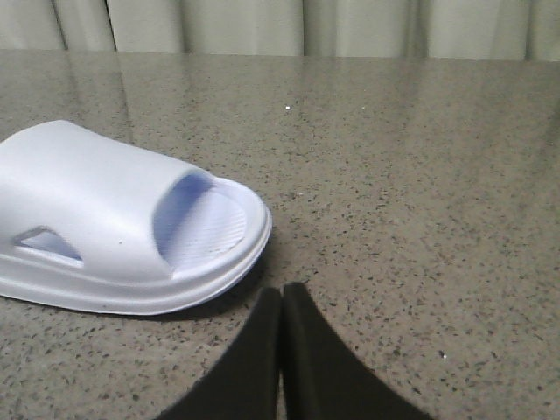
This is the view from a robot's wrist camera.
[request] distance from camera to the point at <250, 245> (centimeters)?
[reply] 18.9 centimeters
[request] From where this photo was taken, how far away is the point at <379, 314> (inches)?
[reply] 7.5 inches
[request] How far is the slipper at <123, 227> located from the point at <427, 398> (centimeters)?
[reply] 13.4 centimeters
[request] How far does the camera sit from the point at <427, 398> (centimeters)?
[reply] 15.7 centimeters
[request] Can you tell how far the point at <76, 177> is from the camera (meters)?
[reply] 0.189 meters
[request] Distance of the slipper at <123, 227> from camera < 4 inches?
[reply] no
